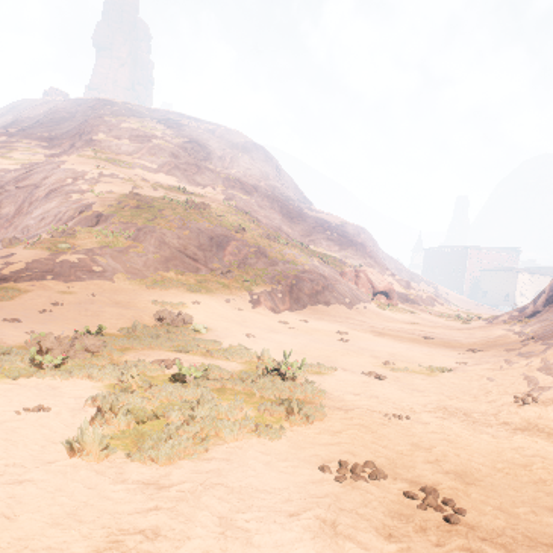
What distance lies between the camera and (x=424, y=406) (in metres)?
9.66

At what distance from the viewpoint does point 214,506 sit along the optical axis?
4849mm

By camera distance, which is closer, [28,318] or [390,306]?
[28,318]

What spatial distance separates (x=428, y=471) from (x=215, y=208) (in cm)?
3560

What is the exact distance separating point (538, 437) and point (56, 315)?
14.5 metres

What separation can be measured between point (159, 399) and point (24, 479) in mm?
3191

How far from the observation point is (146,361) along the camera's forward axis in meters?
11.1

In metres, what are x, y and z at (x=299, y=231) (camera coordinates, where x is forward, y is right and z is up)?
(56.60, 2.85, 5.24)

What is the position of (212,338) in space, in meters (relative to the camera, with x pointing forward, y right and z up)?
(15.67, -1.97, -2.00)

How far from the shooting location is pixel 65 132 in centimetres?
6514

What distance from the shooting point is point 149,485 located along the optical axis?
17.1 feet

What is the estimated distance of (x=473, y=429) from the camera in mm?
8310

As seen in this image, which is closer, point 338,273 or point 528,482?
point 528,482

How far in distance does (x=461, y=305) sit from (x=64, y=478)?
71426mm

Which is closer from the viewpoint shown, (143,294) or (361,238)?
(143,294)

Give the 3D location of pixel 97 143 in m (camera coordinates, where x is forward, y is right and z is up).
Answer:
(56.27, -19.61, 14.76)

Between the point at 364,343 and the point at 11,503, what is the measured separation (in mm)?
14929

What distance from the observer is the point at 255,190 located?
6035 cm

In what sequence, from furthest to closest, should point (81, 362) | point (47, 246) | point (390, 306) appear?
point (390, 306) → point (47, 246) → point (81, 362)

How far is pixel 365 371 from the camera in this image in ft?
41.7

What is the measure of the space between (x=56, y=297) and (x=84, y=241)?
6354 millimetres

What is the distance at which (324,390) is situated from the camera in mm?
10217

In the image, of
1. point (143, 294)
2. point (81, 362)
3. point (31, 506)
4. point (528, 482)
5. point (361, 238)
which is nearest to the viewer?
point (31, 506)
